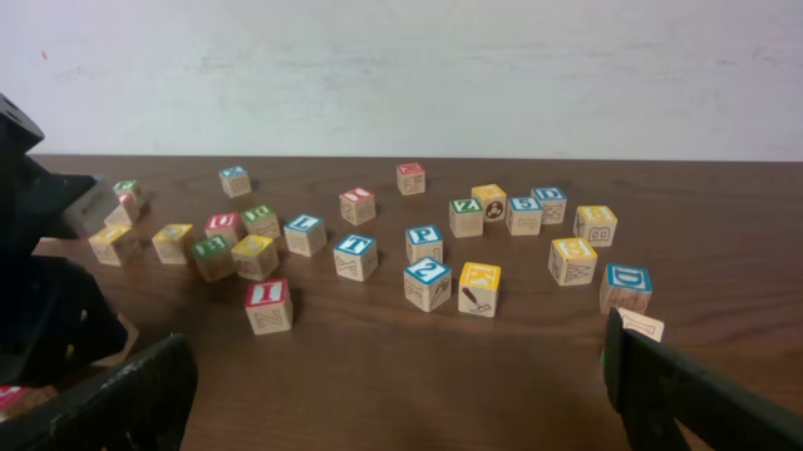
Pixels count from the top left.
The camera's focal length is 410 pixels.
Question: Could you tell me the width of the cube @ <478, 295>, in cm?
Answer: 2.9 cm wide.

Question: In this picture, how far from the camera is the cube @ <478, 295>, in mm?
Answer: Somewhere near 324 mm.

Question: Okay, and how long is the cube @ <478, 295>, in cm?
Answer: I make the cube @ <478, 295> about 4.2 cm.

